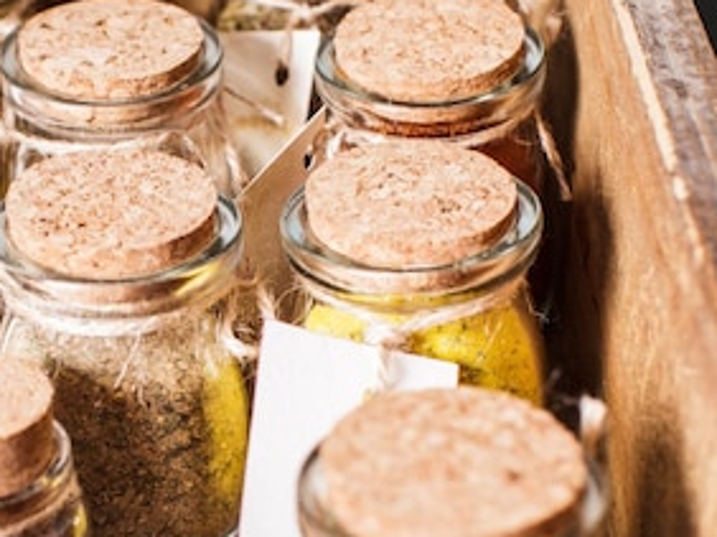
- From the camera, how far is the glass spice jar at (133,349)?
- 59.0 centimeters.
- Is point (484,108) at a shallower depth than the round cork lid at (453,477)?
- Nope.
- Not the pixel distance, the real one: how far is the glass spice jar at (133,349) from the round cork lid at (453,477)?
- 10.2 centimeters.
